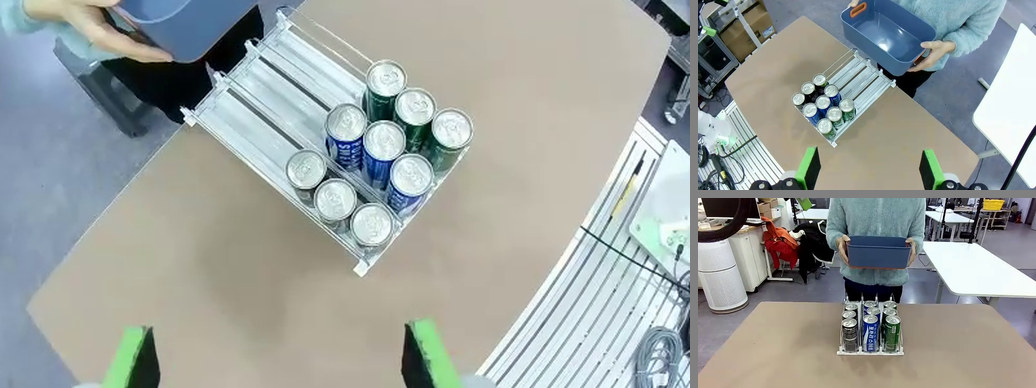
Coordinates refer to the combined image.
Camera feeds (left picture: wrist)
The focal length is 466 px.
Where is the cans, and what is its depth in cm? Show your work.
Pixel: (377, 166)
Edge pixels: (364, 154), (398, 155)
Size in pixels = √((398 - 364)² + (155 - 154)²) = 34 px
Physical size ≈ 4.2 cm
Distance = focal length × physical size / size in pixels = 466 × 4.2 / 34 = 57.6 cm
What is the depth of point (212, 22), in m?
0.49
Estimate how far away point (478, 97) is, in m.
0.69
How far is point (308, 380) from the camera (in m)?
0.62
